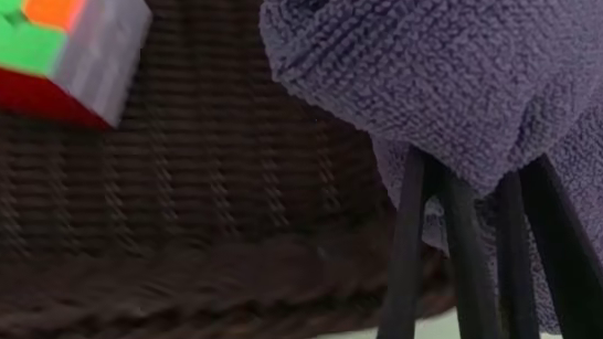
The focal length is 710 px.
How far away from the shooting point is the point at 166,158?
316 millimetres

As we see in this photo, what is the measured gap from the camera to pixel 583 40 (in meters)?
0.106

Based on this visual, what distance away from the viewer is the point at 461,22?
9.8 centimetres

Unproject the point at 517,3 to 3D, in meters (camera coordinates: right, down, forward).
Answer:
(0.030, -0.023, 0.097)

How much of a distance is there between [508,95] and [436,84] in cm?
1.1

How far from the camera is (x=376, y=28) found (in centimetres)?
10.3

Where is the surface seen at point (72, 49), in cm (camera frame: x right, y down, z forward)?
(-8.0, -4.3, 27.2)

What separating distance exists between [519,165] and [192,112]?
222mm

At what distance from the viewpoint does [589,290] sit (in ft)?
0.295

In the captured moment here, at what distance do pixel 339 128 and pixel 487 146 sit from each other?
20.0cm

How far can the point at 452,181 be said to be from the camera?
11.7 centimetres

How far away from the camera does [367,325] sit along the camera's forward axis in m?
0.199

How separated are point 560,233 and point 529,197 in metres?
0.014

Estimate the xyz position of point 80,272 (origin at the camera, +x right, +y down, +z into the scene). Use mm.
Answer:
(-83, 39, 290)

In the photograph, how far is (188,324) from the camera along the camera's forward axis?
20.3cm

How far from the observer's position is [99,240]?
0.310m

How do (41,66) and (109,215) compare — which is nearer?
(41,66)

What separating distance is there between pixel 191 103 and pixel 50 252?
8.4 centimetres

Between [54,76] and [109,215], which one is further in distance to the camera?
[109,215]

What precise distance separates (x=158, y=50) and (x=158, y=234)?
0.084 meters
